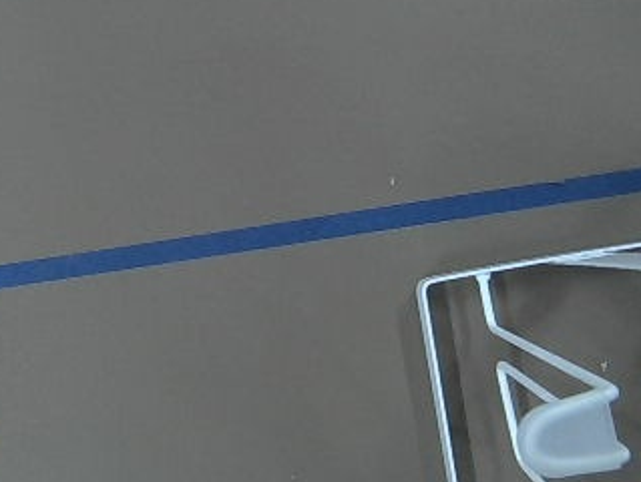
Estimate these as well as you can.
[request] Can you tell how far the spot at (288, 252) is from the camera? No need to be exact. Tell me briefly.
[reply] I'd say 40 cm.
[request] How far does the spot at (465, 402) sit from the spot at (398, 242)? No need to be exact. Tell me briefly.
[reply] Best guess: 7 cm.
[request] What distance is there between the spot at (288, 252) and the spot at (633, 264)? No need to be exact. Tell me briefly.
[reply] I'd say 14 cm.
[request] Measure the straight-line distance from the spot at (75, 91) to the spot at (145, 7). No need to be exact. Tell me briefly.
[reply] Roughly 5 cm in a straight line.
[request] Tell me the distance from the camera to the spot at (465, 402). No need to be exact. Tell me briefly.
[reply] Approximately 40 cm.
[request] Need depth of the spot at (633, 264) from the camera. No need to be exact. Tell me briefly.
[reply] Its depth is about 37 cm.
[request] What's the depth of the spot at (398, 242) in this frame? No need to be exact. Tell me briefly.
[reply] Roughly 40 cm from the viewpoint.
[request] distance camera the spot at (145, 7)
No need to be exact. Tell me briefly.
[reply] The depth is 39 cm.
